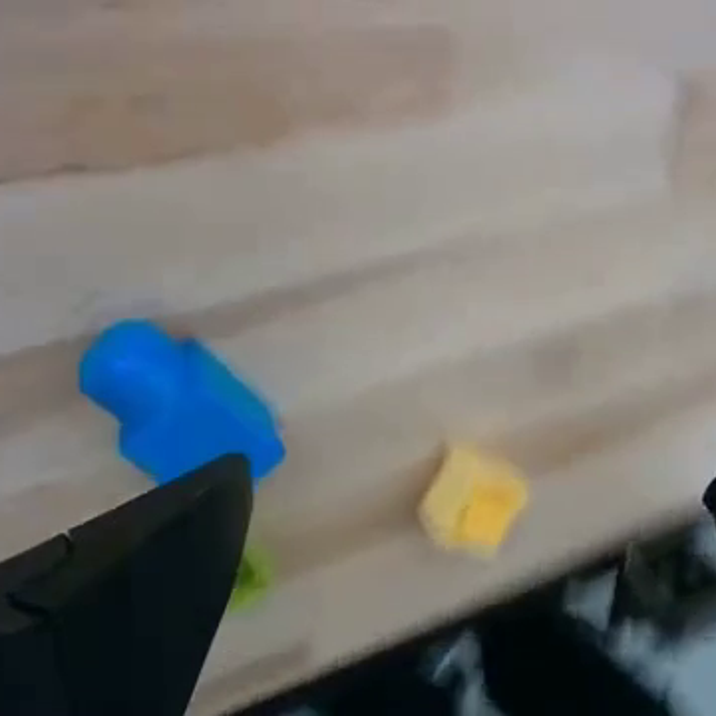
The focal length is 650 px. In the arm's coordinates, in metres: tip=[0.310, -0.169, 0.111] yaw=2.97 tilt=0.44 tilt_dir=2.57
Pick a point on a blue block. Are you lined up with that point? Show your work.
Blue block: pixel (179, 404)
Spot straight below the gripper: (303, 252)
Error right in the image ≈ -0.046 m
Error up in the image ≈ -0.027 m
Image right, in the arm's axes = (cos(yaw), sin(yaw)) = (cos(2.97), sin(2.97)) = (-0.985, 0.171)
Image up, in the arm's axes = (-sin(yaw), cos(yaw)) = (-0.171, -0.985)
Move = error right × image right + error up × image up = -0.046 × (-0.985, 0.171) + (-0.027) × (-0.171, -0.985) = (0.050, 0.019) m
New position = tip + move = (0.310, -0.169) + (0.050, 0.019) = (0.360, -0.150) m
Length of the move = √(0.050² + 0.019²) = 0.053 m
Lined up (within 0.02 m)? 0.053 ≥ 0.02, so no
